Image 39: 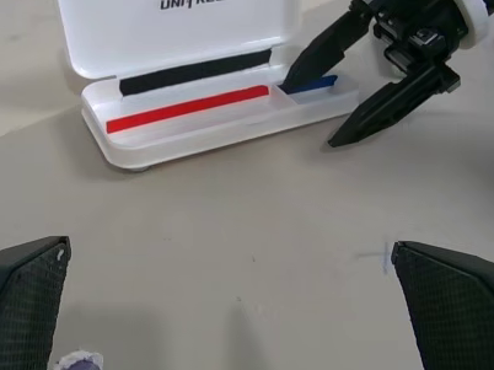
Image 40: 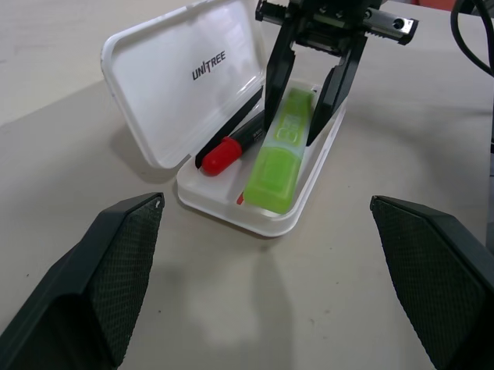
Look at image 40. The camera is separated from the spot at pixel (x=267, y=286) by 0.154 m.
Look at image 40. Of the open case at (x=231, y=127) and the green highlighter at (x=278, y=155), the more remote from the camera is the open case.
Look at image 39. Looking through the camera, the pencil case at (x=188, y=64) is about 0.333 m away.
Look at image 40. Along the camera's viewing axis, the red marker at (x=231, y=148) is 0.190 m out.
